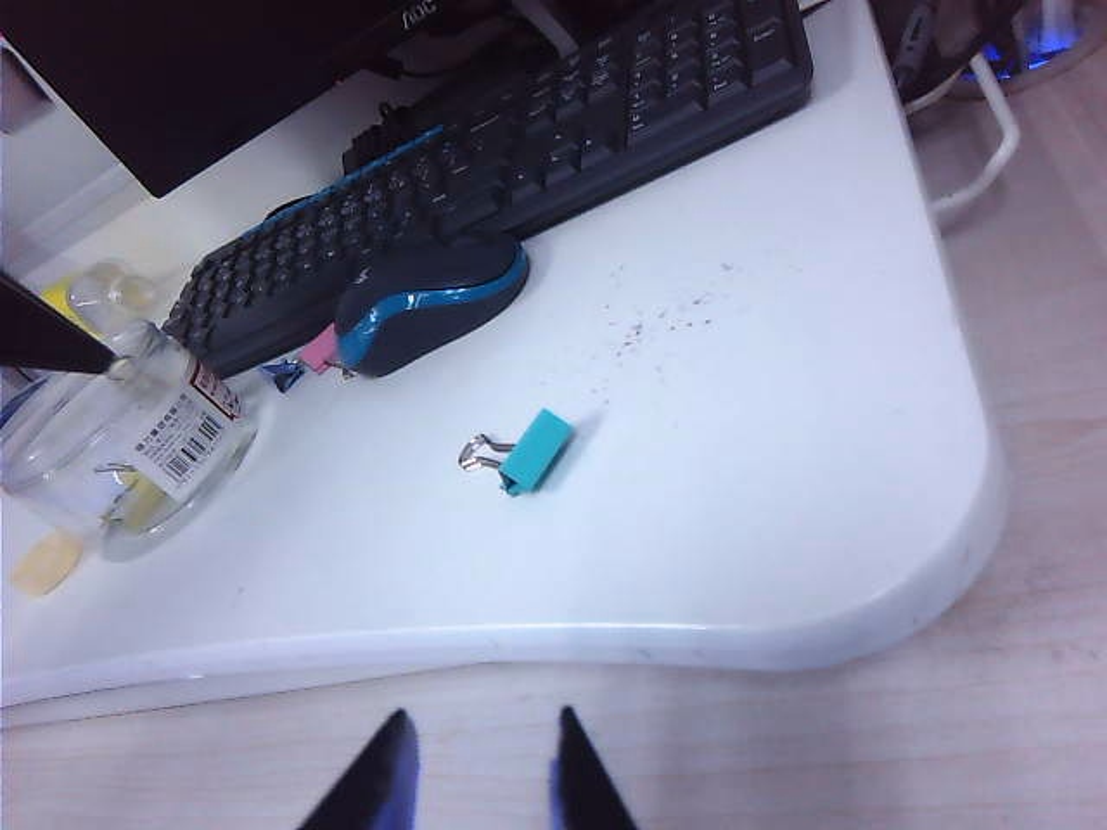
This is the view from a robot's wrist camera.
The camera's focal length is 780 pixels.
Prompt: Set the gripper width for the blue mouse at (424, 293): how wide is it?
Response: 0.050 metres.

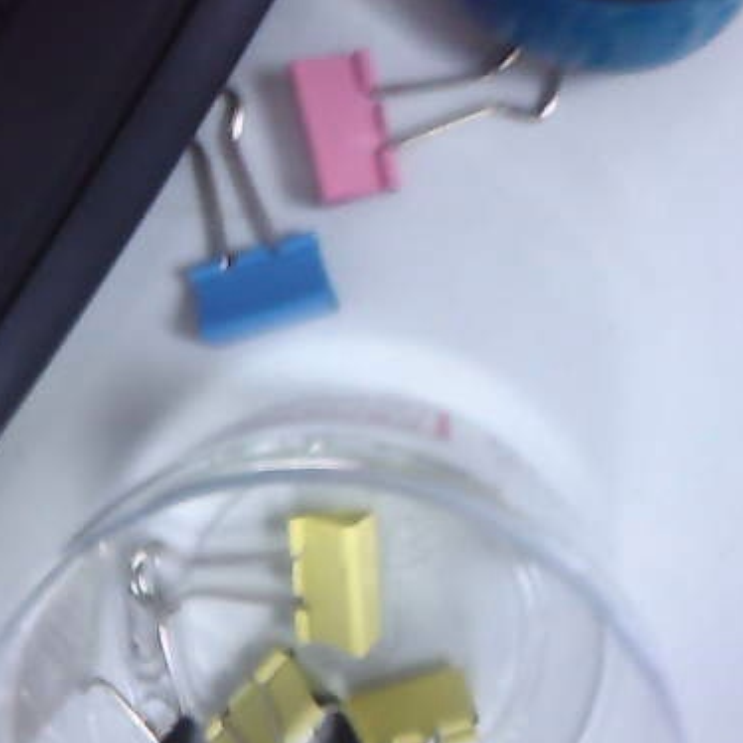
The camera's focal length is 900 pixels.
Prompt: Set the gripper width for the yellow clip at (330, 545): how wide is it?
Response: 0.016 metres.

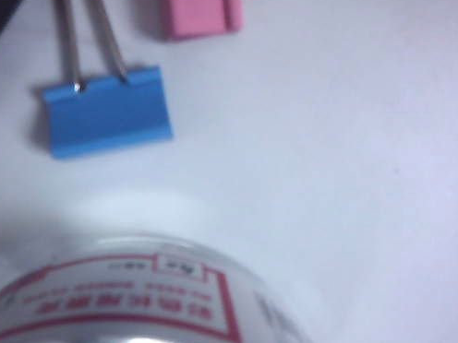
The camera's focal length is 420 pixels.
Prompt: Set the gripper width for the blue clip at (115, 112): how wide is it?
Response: 0.015 metres.

